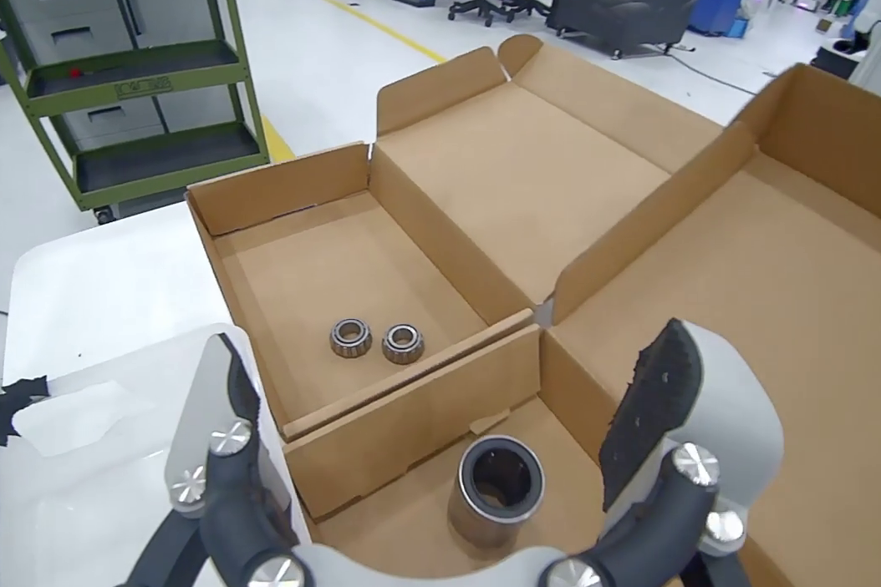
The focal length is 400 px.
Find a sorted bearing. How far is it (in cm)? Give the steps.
Position in the image: (403, 341)
Edges: (382, 344), (424, 344)
Apparent span = 424 - 382 = 42 px
Actual span ≈ 3.7 cm
Distance from the camera = focal length * actual span / apparent span = 400 * 3.7 / 42 = 35.2 cm
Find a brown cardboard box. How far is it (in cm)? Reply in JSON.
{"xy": [827, 238], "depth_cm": 23.6}
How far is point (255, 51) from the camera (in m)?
2.45
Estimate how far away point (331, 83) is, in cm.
216.3
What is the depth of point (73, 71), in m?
1.11
